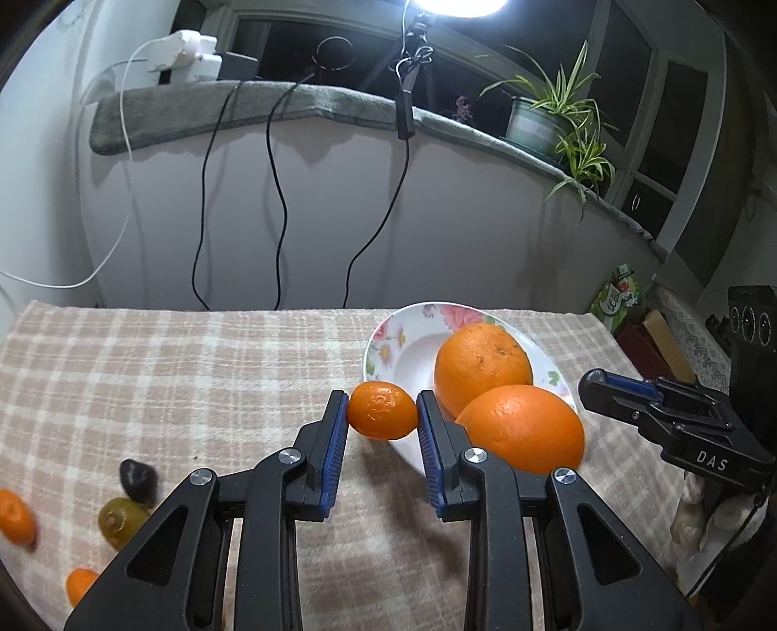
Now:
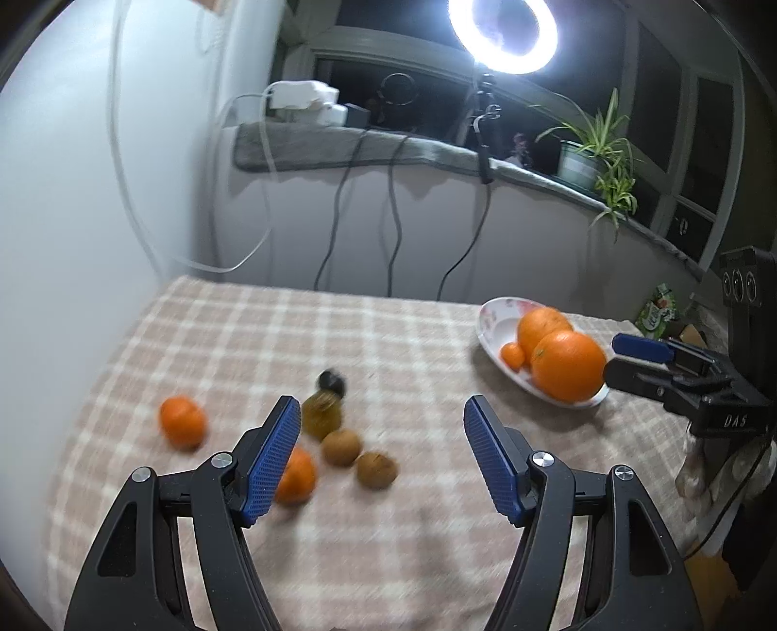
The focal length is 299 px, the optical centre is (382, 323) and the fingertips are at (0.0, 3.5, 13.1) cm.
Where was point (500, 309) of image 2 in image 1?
[413, 324]
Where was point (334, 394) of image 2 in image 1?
[128, 508]
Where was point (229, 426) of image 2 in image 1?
[53, 523]
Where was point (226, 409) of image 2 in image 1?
[48, 499]
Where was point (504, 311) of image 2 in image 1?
[420, 325]
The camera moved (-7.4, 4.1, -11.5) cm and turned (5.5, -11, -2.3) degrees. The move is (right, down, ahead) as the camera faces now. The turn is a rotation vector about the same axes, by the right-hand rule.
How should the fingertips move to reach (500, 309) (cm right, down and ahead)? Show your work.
Same point in image 1: (413, 324)
Lens distortion: small
Without the rotation = (413, 324) rotated by (-5.5, 11, 2.3) degrees = (473, 356)
Disparity in y = 356 - 309 = 47 px
Pixels from centre = 356 - 323 = 33 px
Depth = (focal length * move down - pixels from centre * move ahead) / disparity = (299 * 4.1 - 33 * (-11.5)) / 47 = (1225.9 - (-379.5)) / 47 = 1605.4 / 47 = 34.2 cm
Right of the camera: about 14.3 cm
Down from the camera: about -1.6 cm
From the fingertips = (right, down, depth) - fingertips = (14.3, -1.6, 34.2) - (0.0, 3.5, 13.1) = (14.3, -5.1, 21.1) cm
Between the fingers? no
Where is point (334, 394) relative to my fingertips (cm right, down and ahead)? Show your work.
Same point in image 1: (128, 508)
Lens distortion: too large to triangulate
Estimated depth: about 21.1 cm
Right of the camera: about -3.5 cm
Down from the camera: about 5.2 cm
From the fingertips = (right, down, depth) - fingertips = (-3.5, 5.2, 21.1) - (0.0, 3.5, 13.1) = (-3.5, 1.7, 8.0) cm
Between the fingers? no
